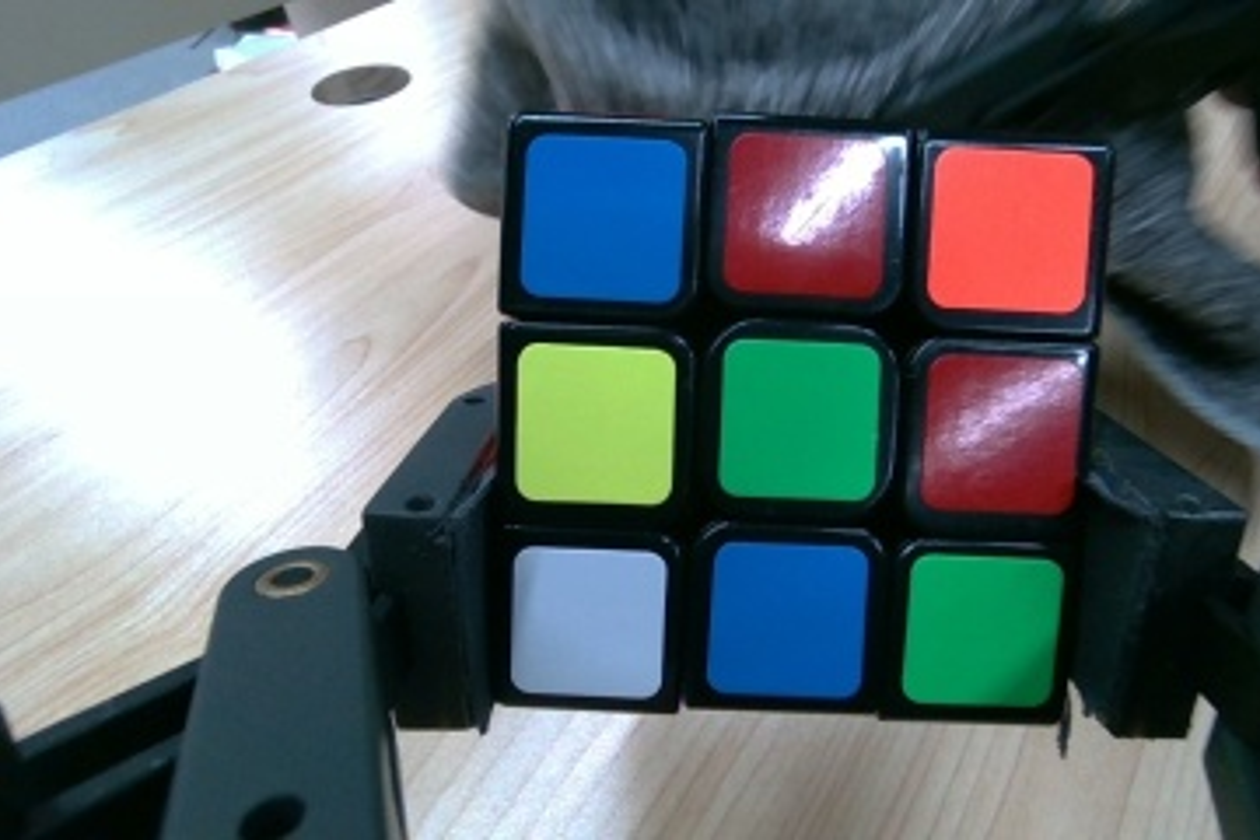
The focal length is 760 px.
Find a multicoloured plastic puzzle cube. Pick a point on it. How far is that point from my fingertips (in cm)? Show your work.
Where the fingertips would meet: pixel (746, 470), depth ≈ 11.4 cm
Multicoloured plastic puzzle cube: pixel (803, 288), depth ≈ 7.9 cm
Ahead = object depth − fingertip depth = 7.9 − 11.4 = -3.5 cm
Right of the fingertips ≈ 0.3 cm
Down from the fingertips ≈ -2.1 cm
Total distance = √(ahead² + right² + down²) = √((-3.5)² + 0.3² + (-2.1)²) = 4.1 cm
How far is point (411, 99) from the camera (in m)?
0.366
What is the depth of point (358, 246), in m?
0.280
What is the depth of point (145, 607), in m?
0.179
